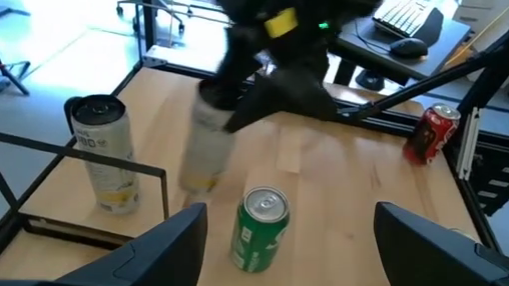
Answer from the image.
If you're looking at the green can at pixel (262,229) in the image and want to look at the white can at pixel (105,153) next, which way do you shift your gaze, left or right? Left.
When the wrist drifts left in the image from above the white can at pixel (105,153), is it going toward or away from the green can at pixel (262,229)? Away from.
